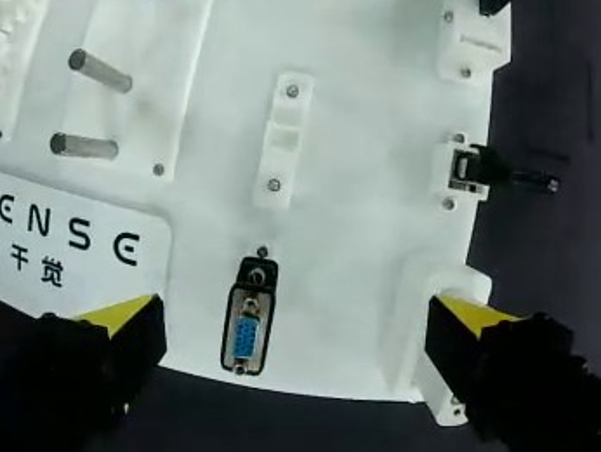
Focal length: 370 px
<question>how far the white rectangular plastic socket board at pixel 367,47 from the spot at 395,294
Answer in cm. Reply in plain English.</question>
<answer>The distance is about 11.5 cm.</answer>
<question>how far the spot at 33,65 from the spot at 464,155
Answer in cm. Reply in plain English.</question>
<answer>The distance is about 21.9 cm.</answer>
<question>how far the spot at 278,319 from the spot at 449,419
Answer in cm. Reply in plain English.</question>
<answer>The distance is about 8.8 cm.</answer>
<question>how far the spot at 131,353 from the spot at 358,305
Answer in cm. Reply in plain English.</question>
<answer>The distance is about 10.7 cm.</answer>
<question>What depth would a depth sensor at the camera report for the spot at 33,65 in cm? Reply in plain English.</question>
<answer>Roughly 14.5 cm.</answer>
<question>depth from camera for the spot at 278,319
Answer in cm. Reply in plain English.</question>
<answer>16.7 cm.</answer>
